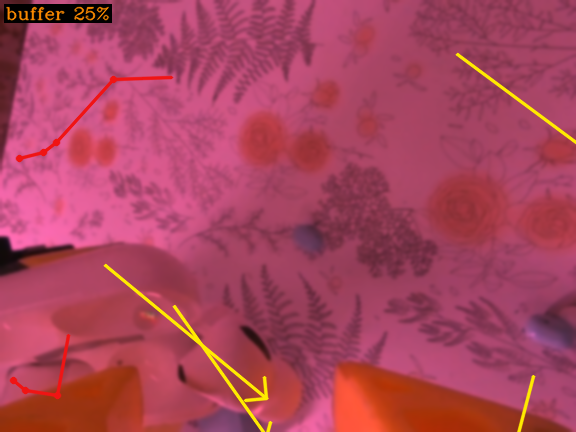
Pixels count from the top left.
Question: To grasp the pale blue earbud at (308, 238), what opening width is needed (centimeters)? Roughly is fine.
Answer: Just about 2 centimetres.

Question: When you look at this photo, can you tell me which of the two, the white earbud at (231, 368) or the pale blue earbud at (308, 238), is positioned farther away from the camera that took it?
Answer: The pale blue earbud is the farther one.

